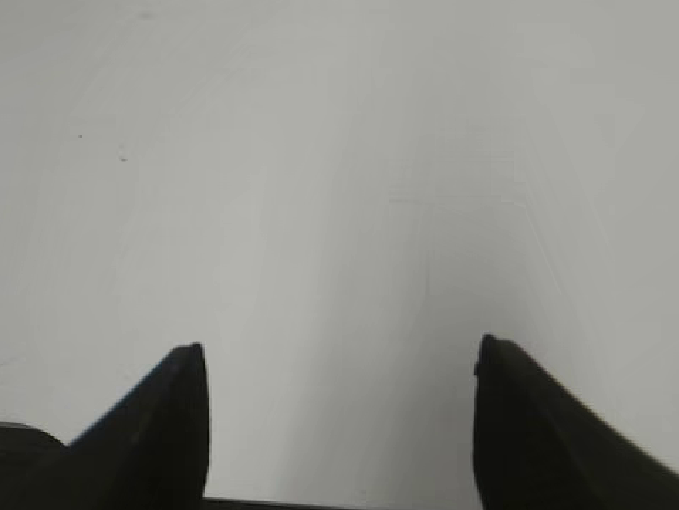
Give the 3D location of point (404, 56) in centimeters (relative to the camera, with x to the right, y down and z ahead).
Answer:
(3.7, -11.5, 40.0)

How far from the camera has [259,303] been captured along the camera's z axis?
0.343m

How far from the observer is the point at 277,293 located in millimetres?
345

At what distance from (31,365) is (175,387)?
26.4 cm

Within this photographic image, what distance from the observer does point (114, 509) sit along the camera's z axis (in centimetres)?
7.5

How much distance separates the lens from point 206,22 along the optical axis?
0.411m

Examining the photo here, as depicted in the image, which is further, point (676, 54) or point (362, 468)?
point (676, 54)

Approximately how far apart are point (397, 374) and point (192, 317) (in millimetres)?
103

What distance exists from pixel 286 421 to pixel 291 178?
127 millimetres

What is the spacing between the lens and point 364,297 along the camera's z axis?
344 mm

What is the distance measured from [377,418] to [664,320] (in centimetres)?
14.7

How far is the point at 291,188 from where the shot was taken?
1.208ft

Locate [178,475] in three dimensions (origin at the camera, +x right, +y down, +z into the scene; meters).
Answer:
(-0.023, 0.032, 0.101)

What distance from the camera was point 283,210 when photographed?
363 mm

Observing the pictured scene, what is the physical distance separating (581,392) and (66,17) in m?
0.351

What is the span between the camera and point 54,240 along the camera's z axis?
1.173 ft

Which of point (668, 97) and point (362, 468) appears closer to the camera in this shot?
point (362, 468)

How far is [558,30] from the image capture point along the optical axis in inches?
15.98

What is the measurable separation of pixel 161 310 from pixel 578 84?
0.258 meters

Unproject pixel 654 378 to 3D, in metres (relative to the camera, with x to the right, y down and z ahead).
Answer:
(0.147, 0.058, 0.327)
